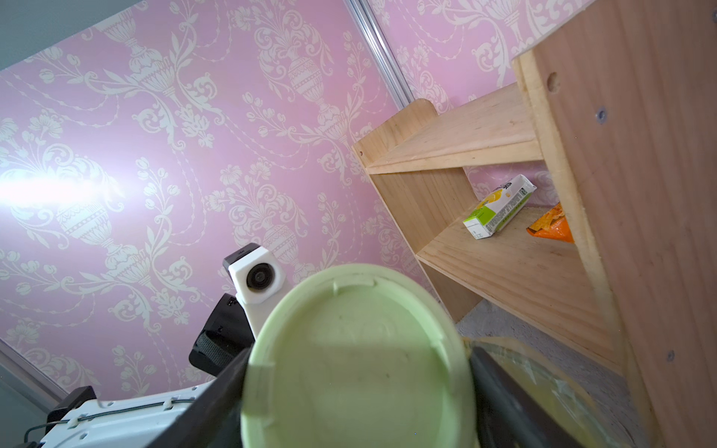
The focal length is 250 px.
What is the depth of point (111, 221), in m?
0.54
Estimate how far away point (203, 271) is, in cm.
60.6
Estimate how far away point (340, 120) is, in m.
0.67
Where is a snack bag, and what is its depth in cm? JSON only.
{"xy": [551, 227], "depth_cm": 35.5}
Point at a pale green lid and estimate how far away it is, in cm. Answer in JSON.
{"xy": [389, 349], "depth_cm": 8.6}
